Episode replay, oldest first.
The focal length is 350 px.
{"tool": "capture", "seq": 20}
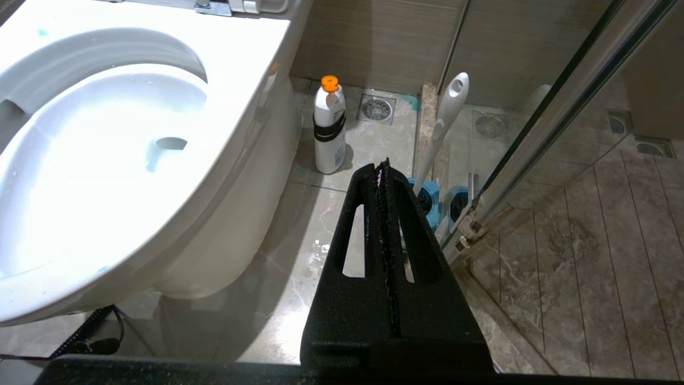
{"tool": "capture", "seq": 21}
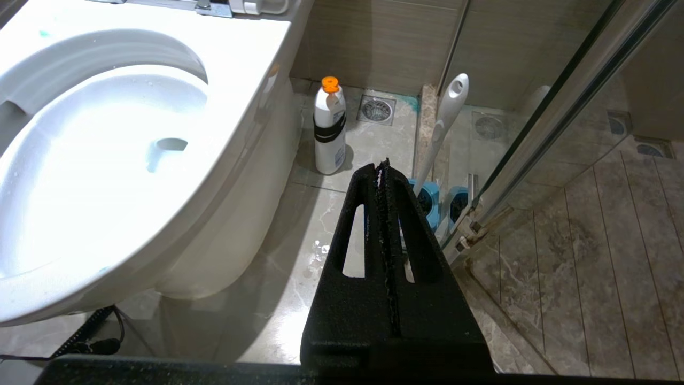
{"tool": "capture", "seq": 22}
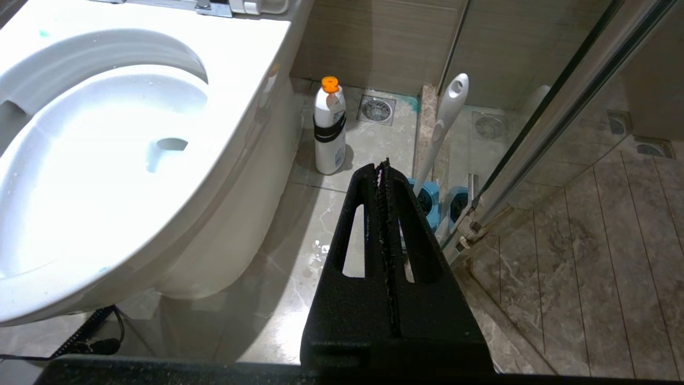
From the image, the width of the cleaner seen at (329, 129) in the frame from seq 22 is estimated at 0.07 metres.
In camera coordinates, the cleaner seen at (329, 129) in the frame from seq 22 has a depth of 0.71 metres.
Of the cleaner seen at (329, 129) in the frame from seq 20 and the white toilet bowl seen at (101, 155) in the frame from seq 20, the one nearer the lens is the white toilet bowl.
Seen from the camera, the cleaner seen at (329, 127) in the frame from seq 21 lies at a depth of 0.71 metres.
